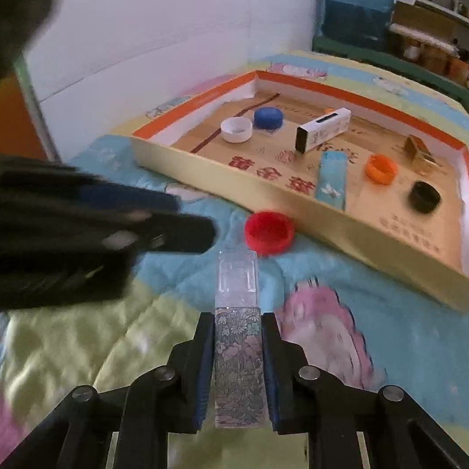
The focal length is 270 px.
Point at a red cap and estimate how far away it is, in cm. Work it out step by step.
Pixel: (267, 229)
Edges: (244, 233), (294, 233)
Apparent size = 294 - 244 = 50 px
Real size ≈ 3.1 cm
Distance from the camera = focal length × real size / apparent size = 270 × 3.1 / 50 = 16.7 cm
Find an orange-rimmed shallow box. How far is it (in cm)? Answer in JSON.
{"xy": [218, 165], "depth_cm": 17.2}
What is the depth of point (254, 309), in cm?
11.5
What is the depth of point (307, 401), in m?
0.068
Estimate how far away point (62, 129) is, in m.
0.228
